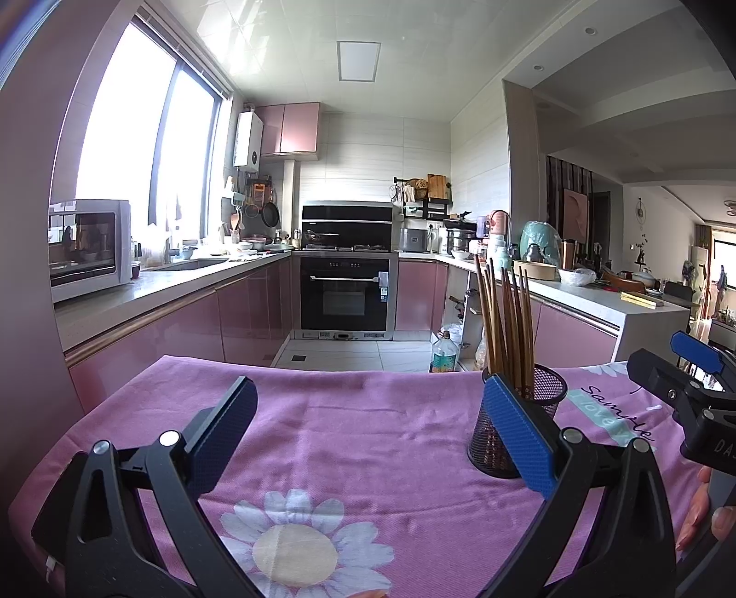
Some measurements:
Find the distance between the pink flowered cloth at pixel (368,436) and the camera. 29.2 cm.
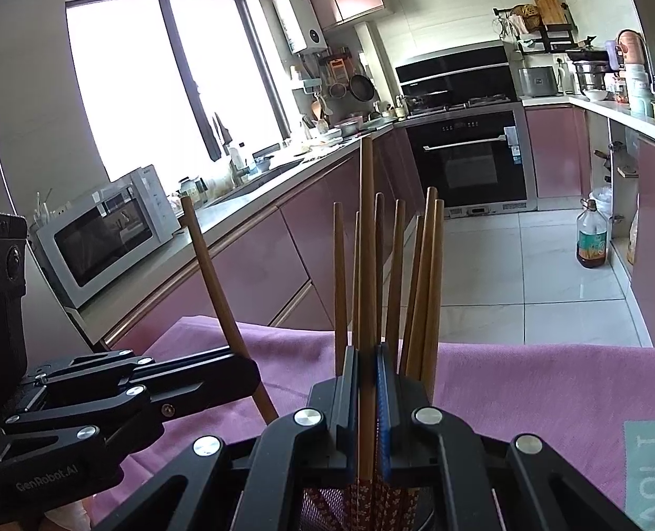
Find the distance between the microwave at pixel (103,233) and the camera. 71.5 cm.
